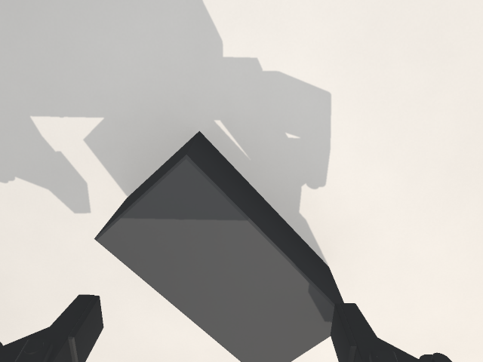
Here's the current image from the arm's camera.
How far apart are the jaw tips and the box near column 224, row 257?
0.9 in
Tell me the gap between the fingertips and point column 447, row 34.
5.2 in
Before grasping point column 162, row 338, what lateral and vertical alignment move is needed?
left by 1.3 in and down by 1.9 in
